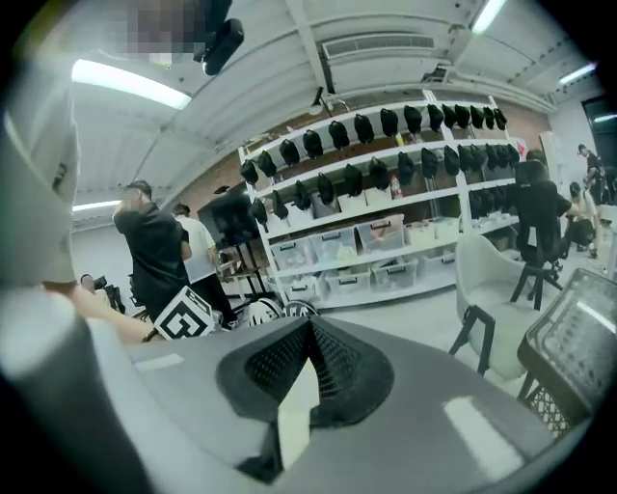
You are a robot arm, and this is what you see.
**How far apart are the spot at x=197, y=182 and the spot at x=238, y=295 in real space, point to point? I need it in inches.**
93.1 in

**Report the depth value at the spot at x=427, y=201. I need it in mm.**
1437 mm

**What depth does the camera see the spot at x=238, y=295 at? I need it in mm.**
2530 mm

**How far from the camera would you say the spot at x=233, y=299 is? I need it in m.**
2.562 m

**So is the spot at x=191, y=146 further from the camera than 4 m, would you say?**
Nope

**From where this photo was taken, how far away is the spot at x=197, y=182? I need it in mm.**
2310 mm

